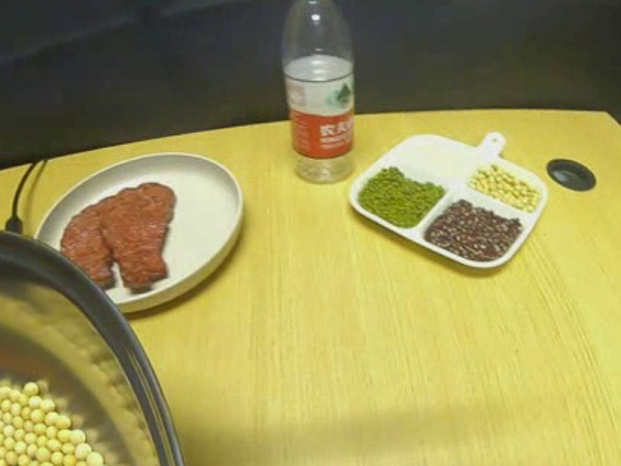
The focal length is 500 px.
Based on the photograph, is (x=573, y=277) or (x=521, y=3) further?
(x=521, y=3)

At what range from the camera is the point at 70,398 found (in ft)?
0.535

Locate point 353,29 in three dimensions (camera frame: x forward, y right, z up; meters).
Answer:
(0.495, 0.052, 0.254)

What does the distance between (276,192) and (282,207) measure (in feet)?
0.091

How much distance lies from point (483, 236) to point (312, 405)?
0.209 meters

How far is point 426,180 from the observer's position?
1.489ft

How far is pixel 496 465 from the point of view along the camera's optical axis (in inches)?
10.03

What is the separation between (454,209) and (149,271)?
0.878 ft

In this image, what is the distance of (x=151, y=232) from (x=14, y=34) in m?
0.322

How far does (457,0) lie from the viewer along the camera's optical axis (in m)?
0.466

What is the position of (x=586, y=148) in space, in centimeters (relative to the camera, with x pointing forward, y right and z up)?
(50.6, 32.5, 12.2)

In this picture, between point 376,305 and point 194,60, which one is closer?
point 376,305

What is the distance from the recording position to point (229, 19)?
480mm

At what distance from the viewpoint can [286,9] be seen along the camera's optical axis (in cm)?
47.6

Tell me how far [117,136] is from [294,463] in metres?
0.492

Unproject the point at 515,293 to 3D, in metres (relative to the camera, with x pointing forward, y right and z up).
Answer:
(0.357, 0.161, -0.048)

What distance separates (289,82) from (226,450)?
336mm

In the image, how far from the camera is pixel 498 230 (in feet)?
1.293

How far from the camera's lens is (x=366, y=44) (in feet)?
1.671

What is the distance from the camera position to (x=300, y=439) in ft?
0.932

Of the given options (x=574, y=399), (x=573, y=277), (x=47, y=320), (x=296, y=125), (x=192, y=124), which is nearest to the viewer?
(x=47, y=320)

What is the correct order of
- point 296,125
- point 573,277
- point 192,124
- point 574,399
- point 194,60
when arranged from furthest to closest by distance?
point 192,124 > point 194,60 > point 296,125 > point 573,277 > point 574,399

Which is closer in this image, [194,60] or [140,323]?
[140,323]
